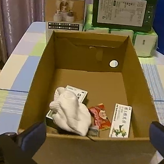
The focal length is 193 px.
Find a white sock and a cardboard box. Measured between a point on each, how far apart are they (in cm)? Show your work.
White sock: pixel (70, 110), depth ≈ 35.9 cm
Cardboard box: pixel (140, 78), depth ≈ 39.7 cm
Offset across the image ≈ 15.4 cm
Depth offset = 39.7 - 35.9 = 3.8 cm
Straight-line distance = sqrt(offset across the image^2 + depth offset^2) = sqrt(15.4^2 + 3.8^2) = 15.9 cm
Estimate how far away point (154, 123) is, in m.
0.13
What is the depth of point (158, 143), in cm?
12.3
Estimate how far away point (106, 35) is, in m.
0.52
